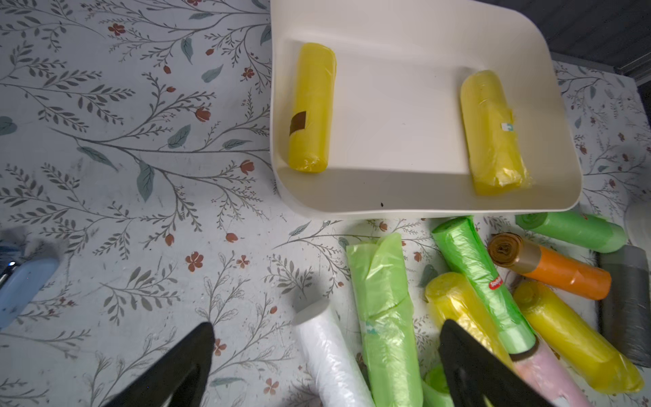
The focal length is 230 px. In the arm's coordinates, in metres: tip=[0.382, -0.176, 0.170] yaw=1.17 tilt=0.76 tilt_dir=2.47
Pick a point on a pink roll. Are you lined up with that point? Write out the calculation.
Pink roll: pixel (541, 370)
Where the gripper would land if lowered straight down: (289, 293)
Gap right in the image ≈ 0.260 m
Gap up in the image ≈ -0.075 m
Image right, in the arm's axes = (cos(yaw), sin(yaw)) = (cos(1.17), sin(1.17)) = (0.390, 0.921)
Image up, in the arm's axes = (-sin(yaw), cos(yaw)) = (-0.921, 0.390)
Move = gap right · image right + gap up · image up = 0.260 · (0.390, 0.921) + (-0.075) · (-0.921, 0.390) = (0.170, 0.210) m
New position = tip + move = (0.382, -0.176) + (0.170, 0.210) = (0.552, 0.034) m
Distance to move = √(0.170² + 0.210²) = 0.270 m
Lined up (within 0.02 m)? 0.270 ≥ 0.02, so no
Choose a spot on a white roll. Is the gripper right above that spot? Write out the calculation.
White roll: pixel (333, 366)
Where the gripper would land if lowered straight down: (289, 293)
Gap right in the image ≈ 0.035 m
Gap up in the image ≈ -0.051 m
Image right, in the arm's axes = (cos(yaw), sin(yaw)) = (cos(1.17), sin(1.17)) = (0.390, 0.921)
Image up, in the arm's axes = (-sin(yaw), cos(yaw)) = (-0.921, 0.390)
Move = gap right · image right + gap up · image up = 0.035 · (0.390, 0.921) + (-0.051) · (-0.921, 0.390) = (0.061, 0.012) m
New position = tip + move = (0.382, -0.176) + (0.061, 0.012) = (0.443, -0.164) m
Distance to move = √(0.061² + 0.012²) = 0.062 m
Lined up (within 0.02 m)? 0.062 ≥ 0.02, so no
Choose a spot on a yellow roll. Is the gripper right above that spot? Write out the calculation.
Yellow roll: pixel (317, 61)
Where the gripper would land if lowered straight down: (289, 293)
Gap right in the image ≈ 0.017 m
Gap up in the image ≈ 0.229 m
Image right, in the arm's axes = (cos(yaw), sin(yaw)) = (cos(1.17), sin(1.17)) = (0.390, 0.921)
Image up, in the arm's axes = (-sin(yaw), cos(yaw)) = (-0.921, 0.390)
Move = gap right · image right + gap up · image up = 0.017 · (0.390, 0.921) + 0.229 · (-0.921, 0.390) = (-0.204, 0.105) m
New position = tip + move = (0.382, -0.176) + (-0.204, 0.105) = (0.178, -0.071) m
Distance to move = √((-0.204)² + 0.105²) = 0.229 m
Lined up (within 0.02 m)? 0.229 ≥ 0.02, so no
